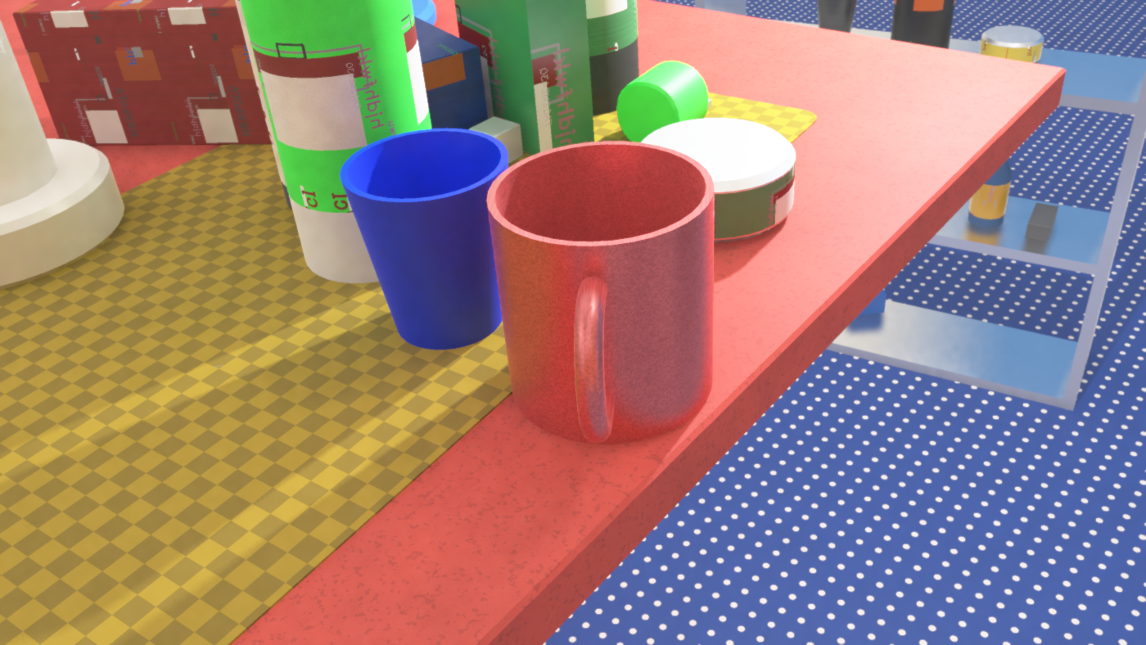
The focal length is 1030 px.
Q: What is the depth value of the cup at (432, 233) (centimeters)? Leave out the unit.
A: 42.2
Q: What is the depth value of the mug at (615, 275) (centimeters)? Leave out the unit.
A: 36.1
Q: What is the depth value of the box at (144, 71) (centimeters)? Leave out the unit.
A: 65.3
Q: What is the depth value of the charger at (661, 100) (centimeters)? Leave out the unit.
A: 59.8
